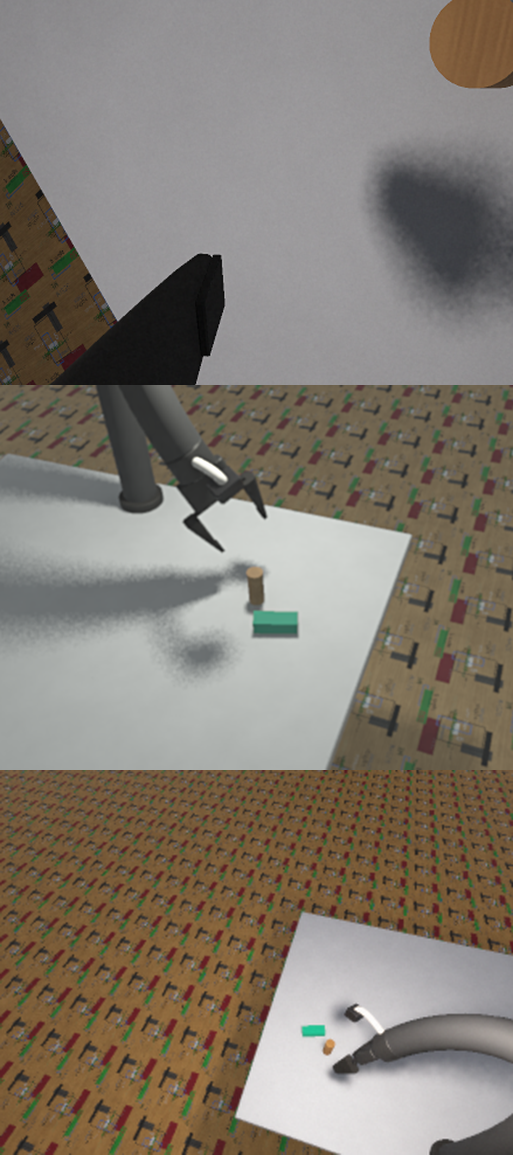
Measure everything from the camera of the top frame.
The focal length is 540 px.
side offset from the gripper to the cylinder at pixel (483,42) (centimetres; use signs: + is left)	-3.0
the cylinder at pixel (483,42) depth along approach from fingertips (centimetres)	3.5
